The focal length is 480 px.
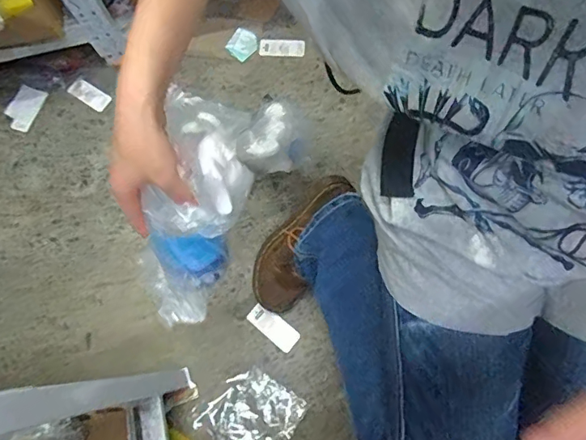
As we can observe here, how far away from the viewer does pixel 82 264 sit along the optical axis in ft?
2.861

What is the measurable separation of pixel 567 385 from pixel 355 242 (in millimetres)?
292

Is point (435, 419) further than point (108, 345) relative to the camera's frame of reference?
No

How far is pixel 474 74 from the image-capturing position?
1.037 ft

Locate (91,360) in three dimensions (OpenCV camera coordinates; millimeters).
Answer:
(-338, 235, 821)

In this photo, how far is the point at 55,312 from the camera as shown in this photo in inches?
33.48

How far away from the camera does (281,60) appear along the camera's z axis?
969 mm

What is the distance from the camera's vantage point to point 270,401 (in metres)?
0.784

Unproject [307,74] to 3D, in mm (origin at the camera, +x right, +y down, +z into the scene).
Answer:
(29, -293, 957)

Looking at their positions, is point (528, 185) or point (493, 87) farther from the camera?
point (528, 185)

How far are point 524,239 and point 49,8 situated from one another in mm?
815

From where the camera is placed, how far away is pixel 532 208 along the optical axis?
39.7 centimetres

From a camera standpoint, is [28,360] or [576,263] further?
[28,360]

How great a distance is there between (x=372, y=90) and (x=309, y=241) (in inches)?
13.74

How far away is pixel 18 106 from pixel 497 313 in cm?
95.8

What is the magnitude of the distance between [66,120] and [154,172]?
64.5cm

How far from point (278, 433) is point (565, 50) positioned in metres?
0.683

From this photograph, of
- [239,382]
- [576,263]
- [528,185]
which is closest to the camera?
[528,185]

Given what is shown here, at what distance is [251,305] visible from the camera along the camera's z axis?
0.837 meters

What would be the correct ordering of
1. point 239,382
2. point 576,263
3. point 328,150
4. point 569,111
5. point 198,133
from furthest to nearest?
point 328,150 → point 239,382 → point 198,133 → point 576,263 → point 569,111

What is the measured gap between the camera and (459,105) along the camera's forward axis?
0.336 m

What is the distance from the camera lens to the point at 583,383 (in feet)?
1.492

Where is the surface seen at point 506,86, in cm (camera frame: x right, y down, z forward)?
(14.0, -8.8, 30.8)
